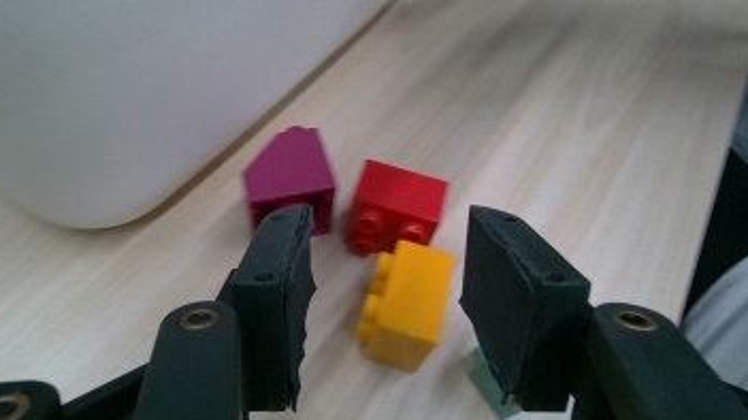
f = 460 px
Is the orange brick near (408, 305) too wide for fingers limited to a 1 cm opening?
Yes
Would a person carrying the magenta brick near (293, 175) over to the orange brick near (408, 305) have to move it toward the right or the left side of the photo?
Right
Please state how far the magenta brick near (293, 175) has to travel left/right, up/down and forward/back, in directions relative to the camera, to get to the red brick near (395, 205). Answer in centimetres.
Right by 3.5 cm, down by 1.0 cm, back by 0.2 cm
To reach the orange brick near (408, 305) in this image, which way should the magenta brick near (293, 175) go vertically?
Down
